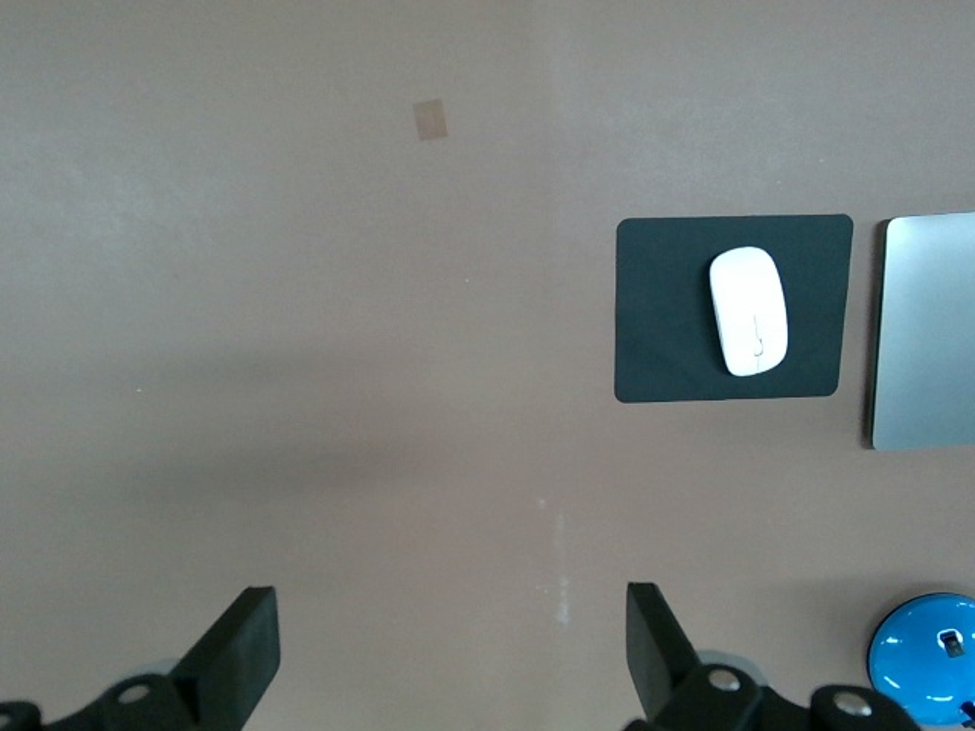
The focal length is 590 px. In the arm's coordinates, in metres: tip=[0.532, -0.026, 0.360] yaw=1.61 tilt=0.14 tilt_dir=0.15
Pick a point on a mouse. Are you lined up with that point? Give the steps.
Mouse: pixel (747, 285)
Where the gripper would land: (473, 349)
Error right in the image ≈ 0.237 m
Error up in the image ≈ 0.053 m
Image right, in the arm's axes = (cos(yaw), sin(yaw)) = (cos(1.61), sin(1.61)) = (-0.039, 0.999)
Image up, in the arm's axes = (-sin(yaw), cos(yaw)) = (-0.999, -0.039)
Move = error right * image right + error up * image up = 0.237 * (-0.039, 0.999) + 0.053 * (-0.999, -0.039) = (-0.062, 0.235) m
Target = tip + move = (0.532, -0.026) + (-0.062, 0.235) = (0.470, 0.209) m
Length of the move = sqrt((-0.062)^2 + 0.235^2) = 0.243 m
Lined up (within 0.02 m)? 0.243 >= 0.02, so no
